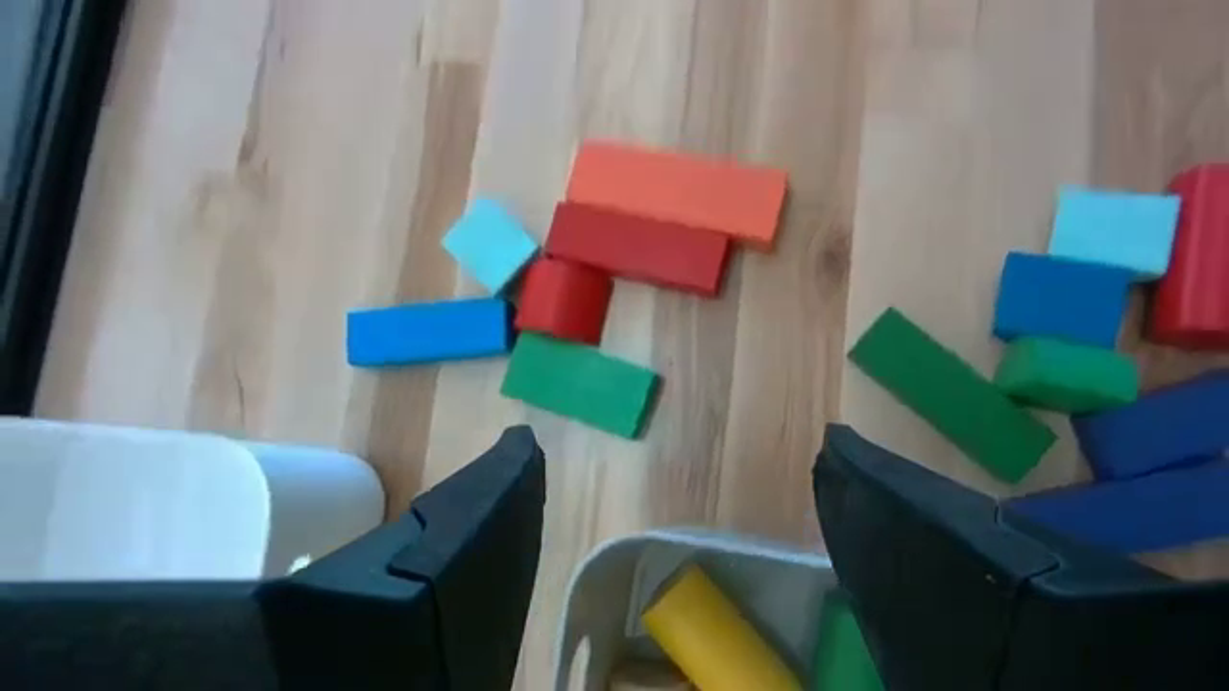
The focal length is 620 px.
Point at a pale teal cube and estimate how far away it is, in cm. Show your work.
Position in the image: (488, 242)
Edge pixels: (469, 275), (514, 215)
Size in the image = √((514 − 469)² + (275 − 215)²) = 75 px
Actual size ≈ 3.2 cm
Depth = focal length × actual size ÷ size in the image = 620 × 3.2 ÷ 75 = 26.5 cm
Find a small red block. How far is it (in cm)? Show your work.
Position in the image: (563, 300)
Edge pixels: (522, 291), (606, 308)
Size in the image = √((606 − 522)² + (308 − 291)²) = 86 px
Actual size ≈ 3.6 cm
Depth = focal length × actual size ÷ size in the image = 620 × 3.6 ÷ 86 = 26.0 cm
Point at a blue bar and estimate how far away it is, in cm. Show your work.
Position in the image: (427, 331)
Edge pixels: (425, 301), (431, 360)
Size in the image = √((431 − 425)² + (360 − 301)²) = 59 px
Actual size ≈ 2.7 cm
Depth = focal length × actual size ÷ size in the image = 620 × 2.7 ÷ 59 = 28.4 cm
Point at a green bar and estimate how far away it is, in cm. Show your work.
Position in the image: (582, 384)
Edge pixels: (509, 357), (652, 408)
Size in the image = √((652 − 509)² + (408 − 357)²) = 152 px
Actual size ≈ 6.3 cm
Depth = focal length × actual size ÷ size in the image = 620 × 6.3 ÷ 152 = 25.7 cm
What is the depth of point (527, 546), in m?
0.09
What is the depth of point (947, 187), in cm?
25.3
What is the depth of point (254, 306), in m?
0.31
